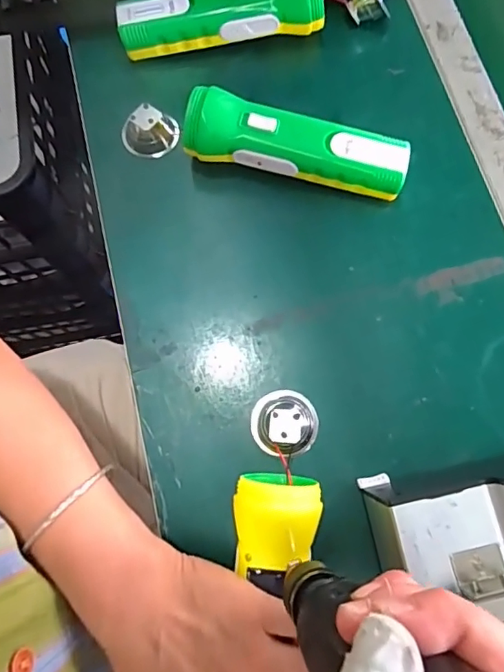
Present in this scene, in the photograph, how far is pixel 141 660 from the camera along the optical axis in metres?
0.27

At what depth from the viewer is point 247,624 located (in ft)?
0.88

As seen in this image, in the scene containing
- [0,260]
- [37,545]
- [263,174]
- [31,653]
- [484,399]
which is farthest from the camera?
[0,260]

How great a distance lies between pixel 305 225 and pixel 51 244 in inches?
14.31

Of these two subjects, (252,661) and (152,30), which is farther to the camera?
(152,30)

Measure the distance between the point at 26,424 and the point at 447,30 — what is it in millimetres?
451

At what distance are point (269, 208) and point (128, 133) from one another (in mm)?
132

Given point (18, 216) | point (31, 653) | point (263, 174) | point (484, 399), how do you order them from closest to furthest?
point (31, 653) → point (484, 399) → point (263, 174) → point (18, 216)

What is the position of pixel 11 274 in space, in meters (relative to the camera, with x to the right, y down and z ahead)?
(-0.310, -0.084, 0.672)

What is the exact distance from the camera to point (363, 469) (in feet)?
1.11

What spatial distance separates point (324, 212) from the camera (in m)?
0.37

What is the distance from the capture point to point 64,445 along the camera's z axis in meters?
0.29

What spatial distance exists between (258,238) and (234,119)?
0.09 m

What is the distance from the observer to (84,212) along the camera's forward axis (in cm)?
69.9

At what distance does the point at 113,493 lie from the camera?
0.968 ft

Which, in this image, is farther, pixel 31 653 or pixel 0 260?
pixel 0 260

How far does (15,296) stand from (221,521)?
59.6 centimetres

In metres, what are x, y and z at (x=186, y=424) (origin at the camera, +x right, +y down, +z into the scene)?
(-0.042, 0.057, 0.349)

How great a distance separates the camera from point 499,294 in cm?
35.6

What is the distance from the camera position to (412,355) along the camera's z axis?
13.81 inches

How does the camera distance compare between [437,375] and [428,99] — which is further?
[428,99]

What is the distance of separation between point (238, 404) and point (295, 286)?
0.314 feet
